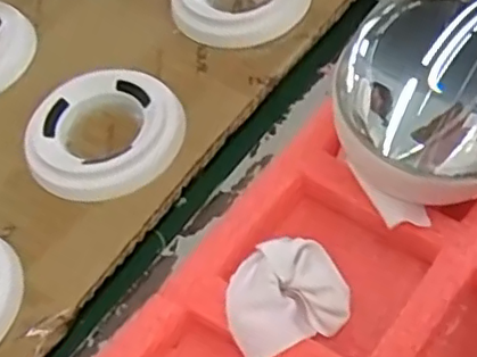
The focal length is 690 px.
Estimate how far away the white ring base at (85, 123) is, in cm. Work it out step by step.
Edge pixels: (23, 137), (184, 137)
Physical size ≈ 7.4 cm
Size in pixels = 184 − 23 = 161 px
Depth = focal length × physical size ÷ size in pixels = 690 × 7.4 ÷ 161 = 31.7 cm
